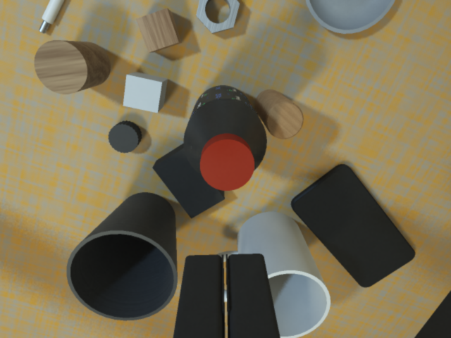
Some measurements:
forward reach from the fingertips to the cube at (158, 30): 19.6 cm.
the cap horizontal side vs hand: Left.
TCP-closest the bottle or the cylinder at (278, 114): The bottle.
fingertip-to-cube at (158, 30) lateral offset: 5.0 cm left.
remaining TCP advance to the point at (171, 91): 22.1 cm.
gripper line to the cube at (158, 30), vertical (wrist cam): 7.9 cm up.
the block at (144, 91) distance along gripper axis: 18.8 cm.
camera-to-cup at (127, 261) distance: 32.6 cm.
